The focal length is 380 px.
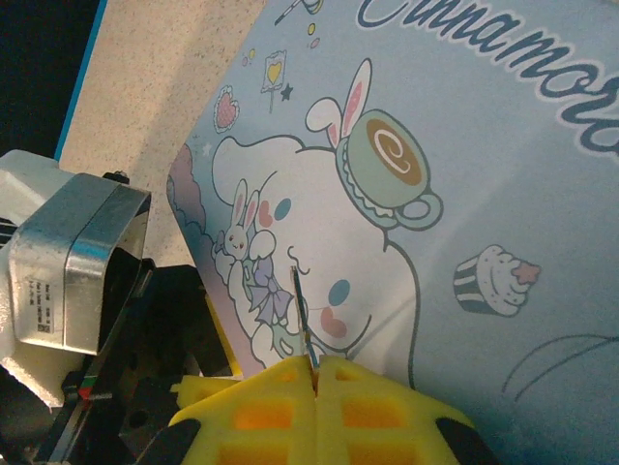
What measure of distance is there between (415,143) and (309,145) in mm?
36

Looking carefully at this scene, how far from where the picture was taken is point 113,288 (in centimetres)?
12.3

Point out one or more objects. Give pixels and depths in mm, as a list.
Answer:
- metal housing (83, 257): 96 mm

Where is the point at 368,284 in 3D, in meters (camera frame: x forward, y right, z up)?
(0.089, 0.014, -0.011)

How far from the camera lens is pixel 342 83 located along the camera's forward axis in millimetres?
104

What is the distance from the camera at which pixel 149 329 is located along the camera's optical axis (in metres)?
0.153

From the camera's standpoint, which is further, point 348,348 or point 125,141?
point 125,141

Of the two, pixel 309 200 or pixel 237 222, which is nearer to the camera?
pixel 309 200

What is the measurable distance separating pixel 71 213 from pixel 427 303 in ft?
0.316

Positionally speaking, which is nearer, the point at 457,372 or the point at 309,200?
the point at 457,372

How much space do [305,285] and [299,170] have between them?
3.4 centimetres

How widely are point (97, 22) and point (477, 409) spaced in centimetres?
73.4

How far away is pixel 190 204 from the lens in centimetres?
15.5

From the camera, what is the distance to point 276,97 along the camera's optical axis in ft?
0.414

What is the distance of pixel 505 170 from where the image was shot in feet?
0.234

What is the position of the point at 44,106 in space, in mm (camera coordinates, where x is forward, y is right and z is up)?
(595, -424, 207)

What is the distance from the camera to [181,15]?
36.6cm

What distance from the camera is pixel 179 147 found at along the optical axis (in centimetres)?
32.6
